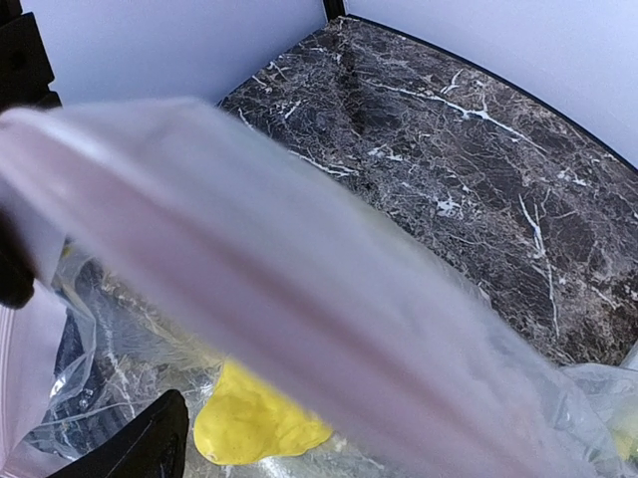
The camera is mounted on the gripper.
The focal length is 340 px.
Checking: how far is the point at (499, 207) from the point at (407, 192) (inches)? 4.4
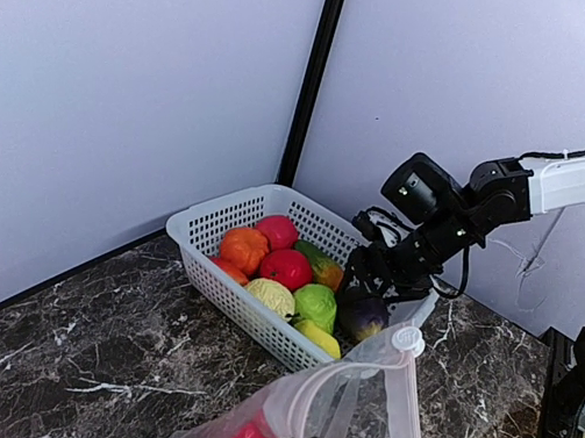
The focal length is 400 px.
Checking: how far is the point at (194, 126) from the point at (304, 128) (inches)? 13.0
